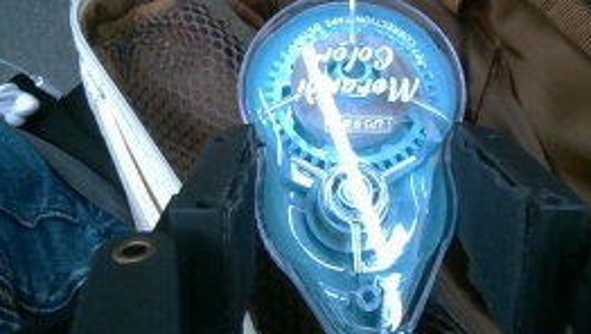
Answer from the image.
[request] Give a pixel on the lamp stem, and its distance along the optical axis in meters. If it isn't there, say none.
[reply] none
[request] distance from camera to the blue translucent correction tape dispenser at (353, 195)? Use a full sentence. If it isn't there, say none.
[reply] Looking through the camera, the blue translucent correction tape dispenser at (353, 195) is about 0.096 metres away.
